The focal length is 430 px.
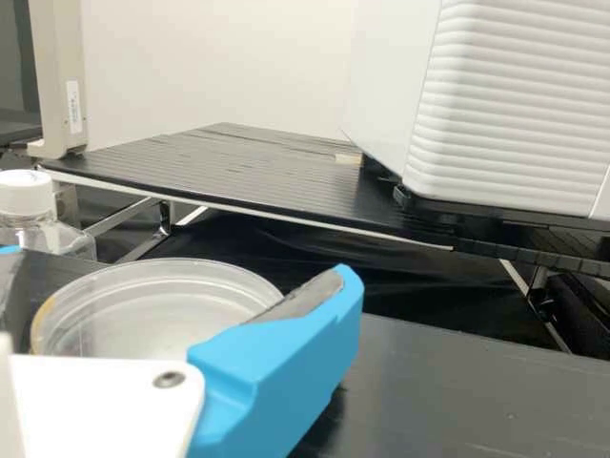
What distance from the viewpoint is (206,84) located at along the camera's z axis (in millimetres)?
1139

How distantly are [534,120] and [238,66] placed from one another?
95.7 cm

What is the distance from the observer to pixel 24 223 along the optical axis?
31.8 cm

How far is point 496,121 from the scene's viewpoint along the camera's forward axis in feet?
0.903

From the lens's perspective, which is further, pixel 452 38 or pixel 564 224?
pixel 564 224

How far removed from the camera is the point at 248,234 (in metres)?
0.753

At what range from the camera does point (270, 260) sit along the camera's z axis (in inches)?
26.40

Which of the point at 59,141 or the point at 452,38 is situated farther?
the point at 59,141

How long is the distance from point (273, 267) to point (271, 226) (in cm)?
16.4

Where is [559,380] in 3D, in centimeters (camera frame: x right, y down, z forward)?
(10.7, 6.4, 18.1)

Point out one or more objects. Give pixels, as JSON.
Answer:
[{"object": "dish", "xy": [143, 310]}]

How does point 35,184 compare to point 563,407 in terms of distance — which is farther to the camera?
point 35,184

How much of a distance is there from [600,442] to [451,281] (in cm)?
53.2

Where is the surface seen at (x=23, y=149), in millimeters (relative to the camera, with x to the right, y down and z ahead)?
(-273, -76, 419)

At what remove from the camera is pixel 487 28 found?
25.5 cm

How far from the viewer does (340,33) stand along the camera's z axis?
1042 millimetres

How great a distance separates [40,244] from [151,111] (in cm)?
95.8

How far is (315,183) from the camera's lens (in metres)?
0.481
